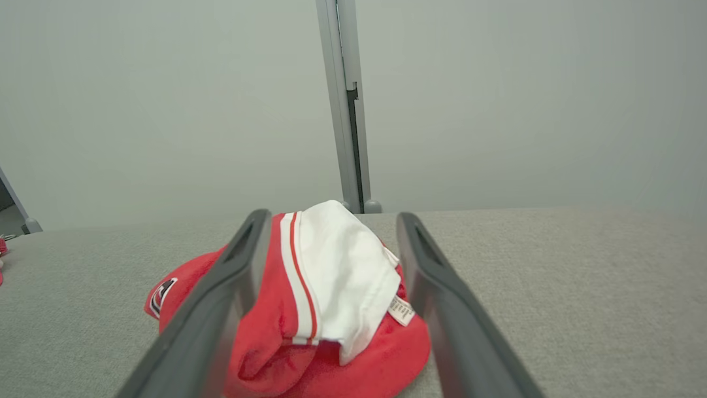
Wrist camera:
- What depth would a depth sensor at the camera report for the garment at [326, 364]?
- ~20 cm.
- Depth of the spot at pixel [91, 361] from the viewer?
- ~24 cm.
- Give me the range from the camera to the spot at pixel [178, 32].
- ~61 cm.
- From the camera's point of view, is the spot at pixel [385, 167] or the spot at pixel [284, 33] farther away?
- The spot at pixel [385, 167].
- the depth at the spot at pixel [274, 142]?
- ~69 cm.
- Estimate how far from the lens the spot at pixel [226, 129] is.
- ~69 cm.
